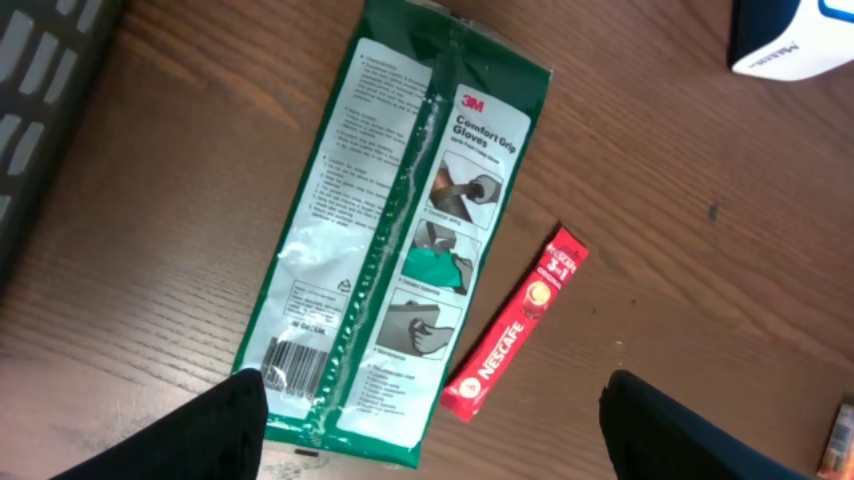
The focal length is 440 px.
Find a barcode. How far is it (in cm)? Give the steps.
Pixel: (295, 362)
Endpoints: (263, 360), (320, 377)
Span in pixels = sqrt((320 - 263)**2 + (377 - 360)**2) = 59 px
Actual span ~ 3.7 cm
Distance = focal length * actual span / span in pixels = 440 * 3.7 / 59 = 27.6 cm
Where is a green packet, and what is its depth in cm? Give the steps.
Pixel: (431, 115)
Endpoints: (294, 202), (482, 267)
Span in pixels = sqrt((482 - 294)**2 + (267 - 202)**2) = 199 px
Actual span ~ 13.1 cm
Distance = focal length * actual span / span in pixels = 440 * 13.1 / 199 = 29.0 cm
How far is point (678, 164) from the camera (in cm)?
35.9
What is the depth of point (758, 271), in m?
0.392
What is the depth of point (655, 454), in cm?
7.6
